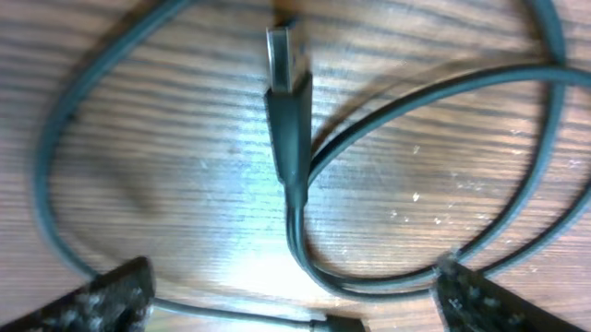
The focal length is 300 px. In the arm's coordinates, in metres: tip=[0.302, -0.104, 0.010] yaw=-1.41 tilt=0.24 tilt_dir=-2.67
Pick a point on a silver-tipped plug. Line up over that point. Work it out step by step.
Silver-tipped plug: at (286, 36)
Where the gripper would land: (290, 226)
Offset right in the picture ≈ 0.000 m
Offset up in the picture ≈ 0.068 m
Picture right, in the arm's axes = (cos(yaw), sin(yaw)) = (cos(-1.41), sin(-1.41)) = (0.160, -0.987)
Picture up, in the arm's axes = (-sin(yaw), cos(yaw)) = (0.987, 0.160)
Move = offset right · picture right + offset up · picture up = 0.000 · (0.160, -0.987) + 0.068 · (0.987, 0.160) = (0.067, 0.011) m
Target = tip + move = (0.302, -0.104) + (0.067, 0.011) = (0.369, -0.093) m
Length of the move = √(0.067² + 0.011²) = 0.068 m
Lined up to begin with (within 0.02 m)? 0.068 ≥ 0.02, so no
